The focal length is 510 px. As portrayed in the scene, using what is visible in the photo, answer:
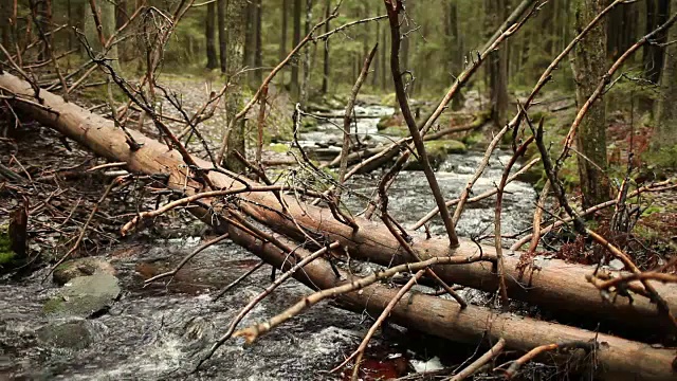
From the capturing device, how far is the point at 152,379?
396cm

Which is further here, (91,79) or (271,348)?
(91,79)

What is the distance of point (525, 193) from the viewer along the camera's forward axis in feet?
34.3

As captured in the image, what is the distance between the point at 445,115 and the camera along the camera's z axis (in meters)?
21.7

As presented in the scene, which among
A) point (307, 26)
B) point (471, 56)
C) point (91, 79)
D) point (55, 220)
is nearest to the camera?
point (471, 56)

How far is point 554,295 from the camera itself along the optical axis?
3.70 m

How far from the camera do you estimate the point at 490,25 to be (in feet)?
70.8

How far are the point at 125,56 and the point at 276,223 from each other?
15137 millimetres

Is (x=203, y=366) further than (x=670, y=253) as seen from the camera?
No

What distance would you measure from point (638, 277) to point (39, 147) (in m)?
9.39

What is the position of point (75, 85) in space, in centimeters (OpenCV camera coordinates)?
(-409, -164, 798)

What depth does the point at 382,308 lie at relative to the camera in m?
4.27

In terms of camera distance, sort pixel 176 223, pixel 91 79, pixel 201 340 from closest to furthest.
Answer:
pixel 201 340 < pixel 176 223 < pixel 91 79

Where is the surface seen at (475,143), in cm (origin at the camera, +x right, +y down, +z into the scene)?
(483, -166, 1808)

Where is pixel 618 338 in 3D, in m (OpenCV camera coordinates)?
(1.80, 0.95, 3.30)

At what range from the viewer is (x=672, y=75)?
9.37m

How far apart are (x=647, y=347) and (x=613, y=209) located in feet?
9.78

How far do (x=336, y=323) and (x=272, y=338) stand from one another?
649 millimetres

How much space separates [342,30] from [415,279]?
3.53m

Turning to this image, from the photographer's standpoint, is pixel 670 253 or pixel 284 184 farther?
pixel 670 253

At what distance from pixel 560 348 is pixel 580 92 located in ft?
12.5

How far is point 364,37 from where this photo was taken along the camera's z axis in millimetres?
41688

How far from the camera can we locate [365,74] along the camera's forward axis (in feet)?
15.7
